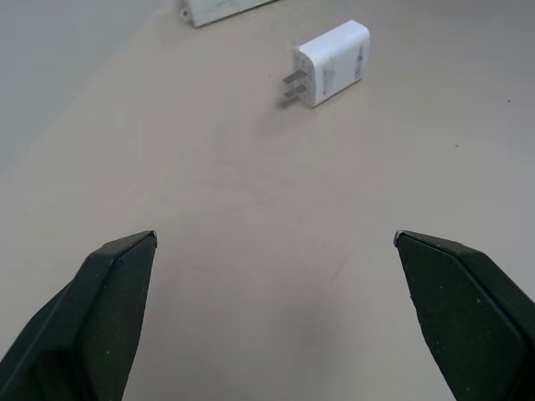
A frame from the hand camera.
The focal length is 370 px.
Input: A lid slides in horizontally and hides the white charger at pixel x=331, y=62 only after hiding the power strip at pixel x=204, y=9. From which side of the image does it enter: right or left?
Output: Left.
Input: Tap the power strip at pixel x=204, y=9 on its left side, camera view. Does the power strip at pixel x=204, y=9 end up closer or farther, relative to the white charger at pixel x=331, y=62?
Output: Closer.
